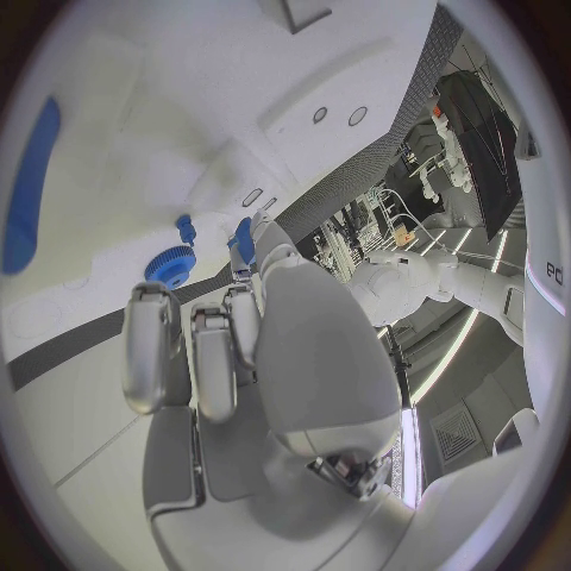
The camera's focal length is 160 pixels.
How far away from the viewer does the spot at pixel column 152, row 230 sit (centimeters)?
10.3 cm.
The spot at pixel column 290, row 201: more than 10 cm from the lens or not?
Yep.
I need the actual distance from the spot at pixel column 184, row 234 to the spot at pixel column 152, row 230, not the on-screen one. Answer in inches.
1.1 in.
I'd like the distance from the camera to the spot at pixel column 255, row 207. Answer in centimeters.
17.7 cm.
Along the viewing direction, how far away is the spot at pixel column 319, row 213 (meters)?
0.435 m.
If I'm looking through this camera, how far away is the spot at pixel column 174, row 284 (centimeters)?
16.6 cm.
